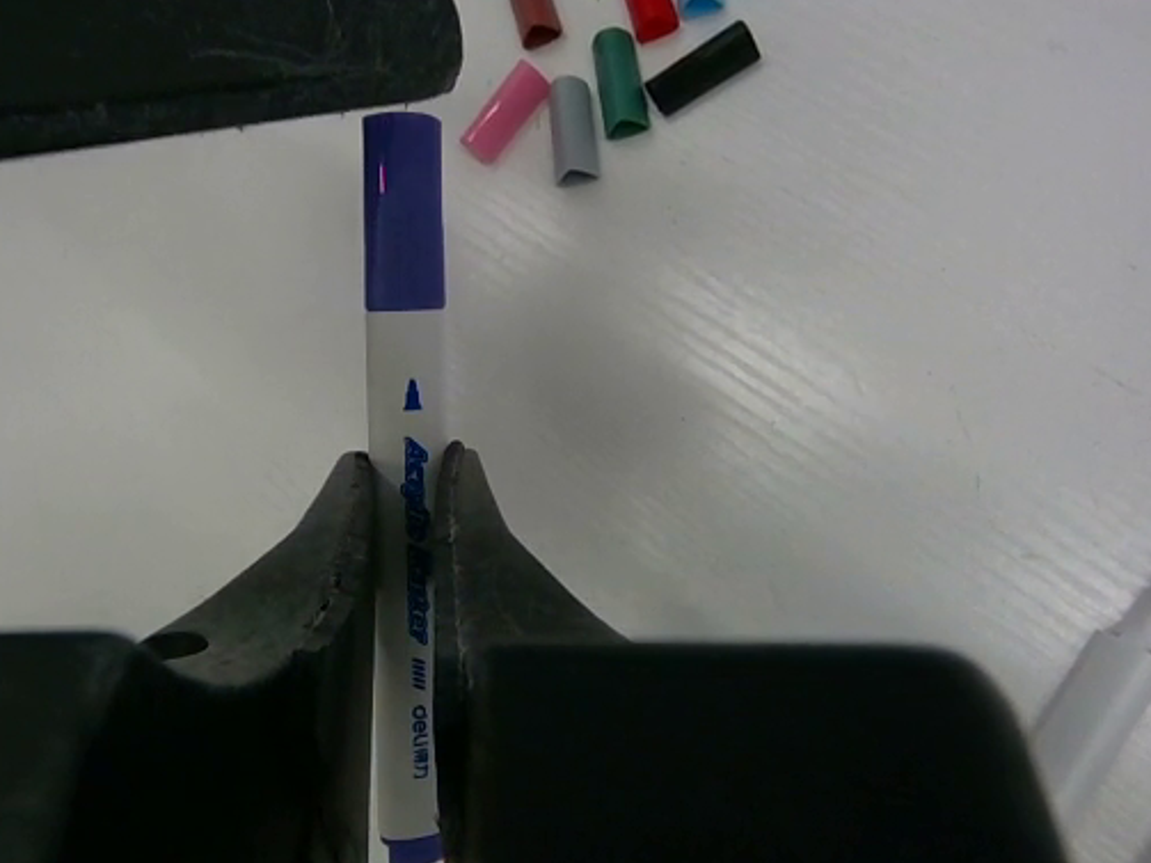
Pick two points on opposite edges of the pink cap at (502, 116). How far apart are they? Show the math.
Physical span ≈ 3.1 cm
Edge pixels: (471, 154), (540, 71)
Span in the image = √((540 − 471)² + (154 − 71)²) = 108 px
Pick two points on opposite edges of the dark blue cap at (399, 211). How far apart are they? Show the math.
Physical span ≈ 1.2 cm
Edge pixels: (364, 211), (440, 211)
Span in the image = 440 − 364 = 76 px
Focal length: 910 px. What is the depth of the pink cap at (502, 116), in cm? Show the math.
Distance from the camera = focal length × physical span ÷ span in the image = 910 × 3.1 ÷ 108 = 26.1 cm
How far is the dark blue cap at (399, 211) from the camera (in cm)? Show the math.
Distance from the camera = focal length × physical span ÷ span in the image = 910 × 1.2 ÷ 76 = 14.4 cm
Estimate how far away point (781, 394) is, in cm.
22.9
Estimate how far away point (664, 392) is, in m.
0.240
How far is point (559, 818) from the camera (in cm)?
3.0
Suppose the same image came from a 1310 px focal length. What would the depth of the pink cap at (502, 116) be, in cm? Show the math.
Distance from the camera = focal length × physical span ÷ span in the image = 1310 × 3.1 ÷ 108 = 37.6 cm
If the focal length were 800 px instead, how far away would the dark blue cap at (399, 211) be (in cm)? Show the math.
Distance from the camera = focal length × physical span ÷ span in the image = 800 × 1.2 ÷ 76 = 12.6 cm
